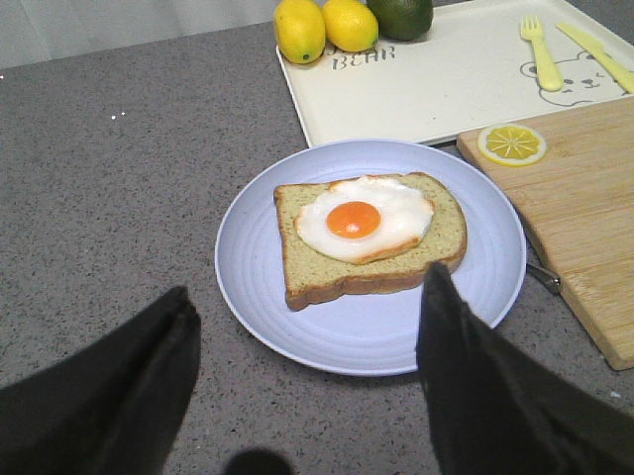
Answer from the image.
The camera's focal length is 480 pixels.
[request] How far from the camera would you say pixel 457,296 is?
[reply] Somewhere near 10.4 centimetres.
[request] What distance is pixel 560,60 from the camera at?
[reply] I'd say 55.2 centimetres.
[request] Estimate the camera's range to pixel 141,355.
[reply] Maybe 8.3 centimetres.
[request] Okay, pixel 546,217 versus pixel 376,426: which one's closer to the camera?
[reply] Pixel 376,426 is closest.
